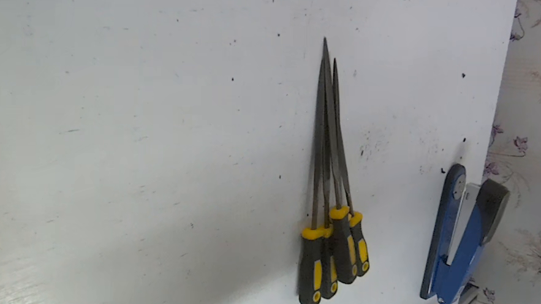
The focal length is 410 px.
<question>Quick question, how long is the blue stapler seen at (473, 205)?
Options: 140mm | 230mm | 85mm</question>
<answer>140mm</answer>
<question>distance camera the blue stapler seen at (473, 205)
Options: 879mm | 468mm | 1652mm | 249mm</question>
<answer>468mm</answer>
